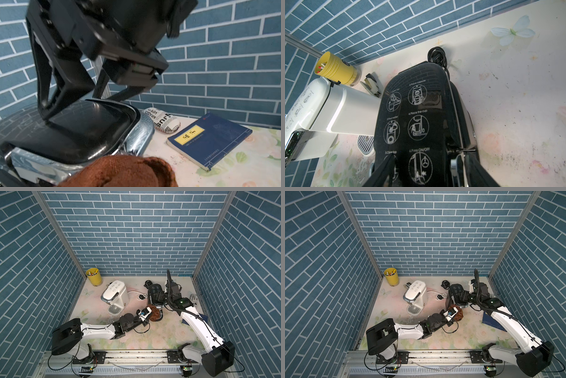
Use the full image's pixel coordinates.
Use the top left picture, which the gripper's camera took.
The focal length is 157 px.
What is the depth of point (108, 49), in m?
0.084
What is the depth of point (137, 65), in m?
0.105
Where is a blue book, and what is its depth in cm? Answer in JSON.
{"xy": [209, 140], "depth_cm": 41.2}
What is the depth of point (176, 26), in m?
0.098
